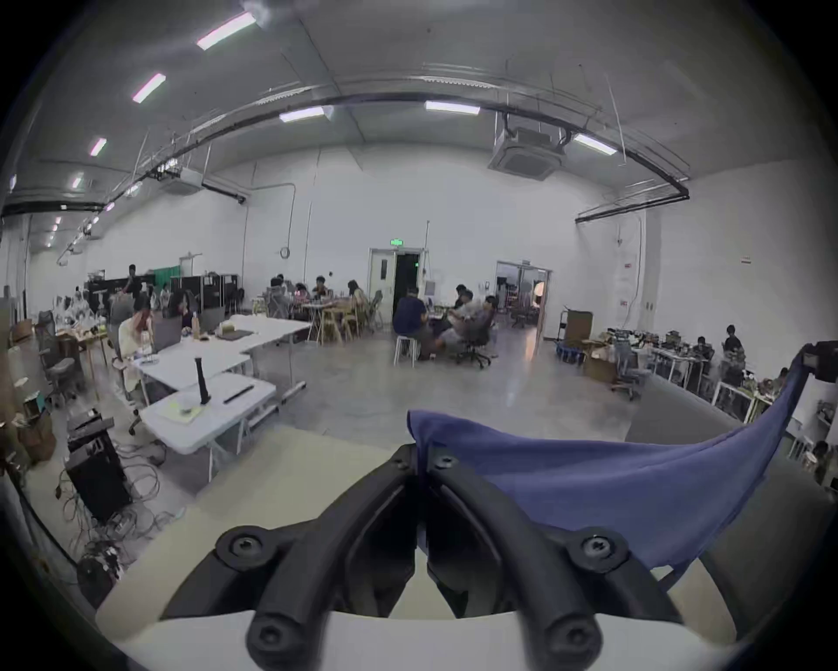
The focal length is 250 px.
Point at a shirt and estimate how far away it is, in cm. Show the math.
Location: (411, 308)
Edge pixels: (404, 334), (414, 296)
Span in the image = √((414 - 404)² + (334 - 296)²) = 39 px
Actual span ≈ 58.8 cm
Depth = focal length × actual span / span in the image = 250 × 58.8 / 39 = 376.9 cm
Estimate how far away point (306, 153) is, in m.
5.796
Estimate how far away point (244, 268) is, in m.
6.679
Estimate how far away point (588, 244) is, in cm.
604.0
